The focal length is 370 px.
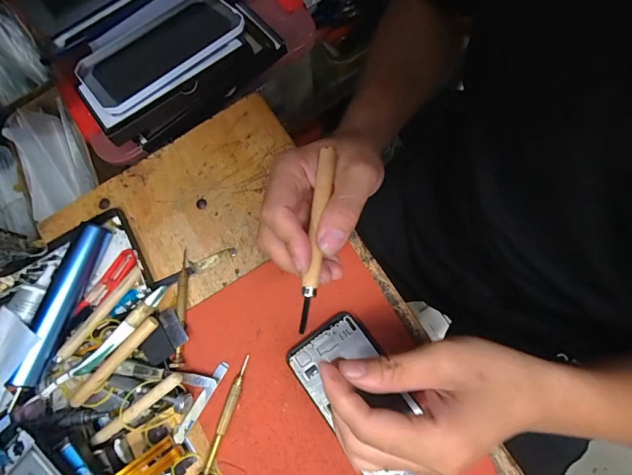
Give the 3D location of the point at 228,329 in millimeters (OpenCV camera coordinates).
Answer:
(-84, 88, 351)

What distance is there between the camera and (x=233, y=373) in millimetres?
339

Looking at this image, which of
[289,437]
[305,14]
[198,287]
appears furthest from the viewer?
[305,14]

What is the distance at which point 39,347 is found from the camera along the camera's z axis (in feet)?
1.061

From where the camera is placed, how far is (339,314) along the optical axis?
33.9cm

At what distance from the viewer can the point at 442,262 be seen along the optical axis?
1.596 feet

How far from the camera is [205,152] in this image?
0.400m

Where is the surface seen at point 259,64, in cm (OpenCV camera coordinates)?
(-6.5, -19.9, 42.5)

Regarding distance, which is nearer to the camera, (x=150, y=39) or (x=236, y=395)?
(x=236, y=395)

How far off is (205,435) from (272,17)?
0.476m

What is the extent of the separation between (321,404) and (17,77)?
61.6cm

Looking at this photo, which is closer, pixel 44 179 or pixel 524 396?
pixel 524 396

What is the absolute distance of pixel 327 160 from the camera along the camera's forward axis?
260mm

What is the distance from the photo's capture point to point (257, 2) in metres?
0.467

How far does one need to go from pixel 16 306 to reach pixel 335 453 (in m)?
0.322

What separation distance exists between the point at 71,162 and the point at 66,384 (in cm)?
29.8

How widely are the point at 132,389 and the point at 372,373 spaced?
0.233 metres

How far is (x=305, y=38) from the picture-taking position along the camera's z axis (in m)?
0.449

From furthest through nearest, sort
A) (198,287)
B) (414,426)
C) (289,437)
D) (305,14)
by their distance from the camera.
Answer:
1. (305,14)
2. (198,287)
3. (289,437)
4. (414,426)

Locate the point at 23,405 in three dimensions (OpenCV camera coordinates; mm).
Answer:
(-268, 154, 337)

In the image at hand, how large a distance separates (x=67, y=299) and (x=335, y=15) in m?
0.537

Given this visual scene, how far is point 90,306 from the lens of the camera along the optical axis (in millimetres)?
361

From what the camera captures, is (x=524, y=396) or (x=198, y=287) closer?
(x=524, y=396)
